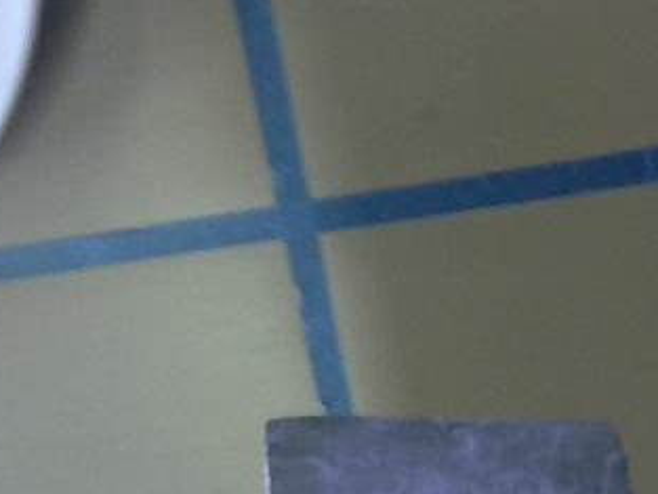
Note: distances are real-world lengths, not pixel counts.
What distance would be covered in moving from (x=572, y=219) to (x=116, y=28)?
5.26 inches

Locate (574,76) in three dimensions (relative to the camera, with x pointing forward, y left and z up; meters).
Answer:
(0.255, -0.065, 0.045)

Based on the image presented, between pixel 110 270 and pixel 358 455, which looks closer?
pixel 358 455

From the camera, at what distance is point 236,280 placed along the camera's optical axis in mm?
283

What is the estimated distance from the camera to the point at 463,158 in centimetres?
26.5

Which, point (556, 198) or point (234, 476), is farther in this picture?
point (234, 476)

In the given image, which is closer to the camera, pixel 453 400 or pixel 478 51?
pixel 478 51

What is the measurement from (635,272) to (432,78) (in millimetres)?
79

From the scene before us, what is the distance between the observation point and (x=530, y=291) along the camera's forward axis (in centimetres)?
27.4

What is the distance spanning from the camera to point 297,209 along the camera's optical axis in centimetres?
27.4

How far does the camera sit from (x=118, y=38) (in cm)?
26.6

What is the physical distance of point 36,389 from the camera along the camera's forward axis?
0.30 m

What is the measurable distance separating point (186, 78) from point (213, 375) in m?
0.09

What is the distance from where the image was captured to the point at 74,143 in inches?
10.87

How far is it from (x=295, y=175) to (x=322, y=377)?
62 mm

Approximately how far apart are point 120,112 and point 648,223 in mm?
148

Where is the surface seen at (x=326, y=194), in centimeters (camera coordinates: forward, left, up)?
(27.2, 0.0, 1.5)

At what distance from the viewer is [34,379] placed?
0.30m

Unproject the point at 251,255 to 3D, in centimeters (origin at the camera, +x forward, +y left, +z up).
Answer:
(28.0, 2.2, -0.3)

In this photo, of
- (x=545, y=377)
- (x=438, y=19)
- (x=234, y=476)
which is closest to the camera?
(x=438, y=19)

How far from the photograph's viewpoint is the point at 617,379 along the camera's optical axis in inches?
10.99

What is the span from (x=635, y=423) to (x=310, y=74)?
0.456 feet

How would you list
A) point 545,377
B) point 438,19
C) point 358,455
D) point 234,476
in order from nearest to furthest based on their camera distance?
point 358,455 → point 438,19 → point 545,377 → point 234,476
